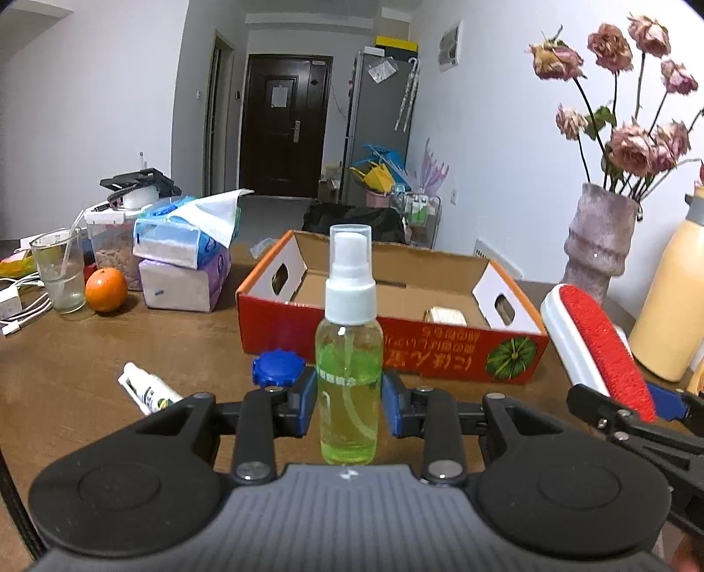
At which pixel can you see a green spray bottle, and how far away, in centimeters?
(348, 352), 13.5 centimeters

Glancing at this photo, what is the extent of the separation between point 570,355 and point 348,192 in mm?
2996

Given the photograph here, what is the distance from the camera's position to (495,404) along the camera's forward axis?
0.304ft

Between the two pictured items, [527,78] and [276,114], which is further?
[276,114]

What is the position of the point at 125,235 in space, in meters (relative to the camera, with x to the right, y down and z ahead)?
(-0.317, -0.083, 0.381)

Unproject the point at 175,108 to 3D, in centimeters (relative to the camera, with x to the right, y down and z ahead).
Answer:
(-140.1, -148.0, 205.7)

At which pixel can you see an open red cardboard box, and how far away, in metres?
(440, 348), 0.318 metres

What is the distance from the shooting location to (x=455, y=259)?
512mm

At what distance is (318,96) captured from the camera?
4.014m

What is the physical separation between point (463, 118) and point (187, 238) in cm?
183.7

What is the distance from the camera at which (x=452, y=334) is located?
0.309 m

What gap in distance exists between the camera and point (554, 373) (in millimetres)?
360

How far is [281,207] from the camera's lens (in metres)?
3.969

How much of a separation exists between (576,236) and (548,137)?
0.719 meters

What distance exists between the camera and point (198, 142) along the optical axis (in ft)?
9.060

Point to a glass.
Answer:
(60, 273)

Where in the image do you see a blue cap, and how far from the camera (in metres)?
(279, 368), 0.304 metres

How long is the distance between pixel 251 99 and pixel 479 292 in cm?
463.5

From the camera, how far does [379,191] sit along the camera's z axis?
2565 mm

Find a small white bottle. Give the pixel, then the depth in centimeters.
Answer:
[146,389], 23.5 centimeters

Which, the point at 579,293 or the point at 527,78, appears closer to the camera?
the point at 579,293

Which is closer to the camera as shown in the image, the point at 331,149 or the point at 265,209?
the point at 265,209
